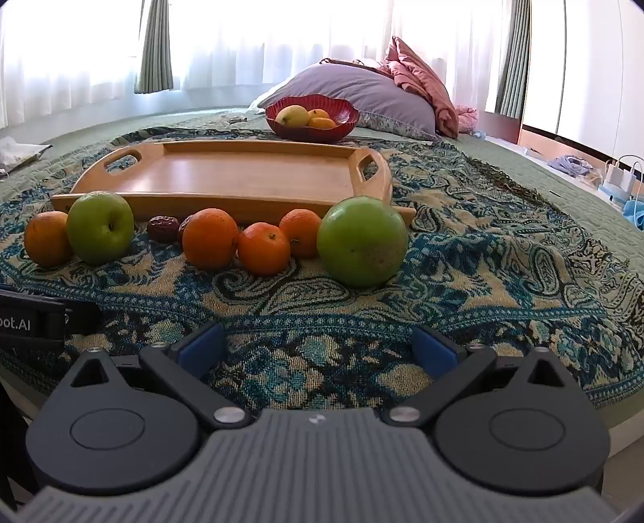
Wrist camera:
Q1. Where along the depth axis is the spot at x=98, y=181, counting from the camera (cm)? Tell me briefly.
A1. 28.7 cm or so.

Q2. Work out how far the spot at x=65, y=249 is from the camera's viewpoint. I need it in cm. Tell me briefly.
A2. 17.6 cm from the camera.

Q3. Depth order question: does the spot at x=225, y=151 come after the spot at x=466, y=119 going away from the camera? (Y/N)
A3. N

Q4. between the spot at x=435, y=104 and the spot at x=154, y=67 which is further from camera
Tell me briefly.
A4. It would be the spot at x=154, y=67.

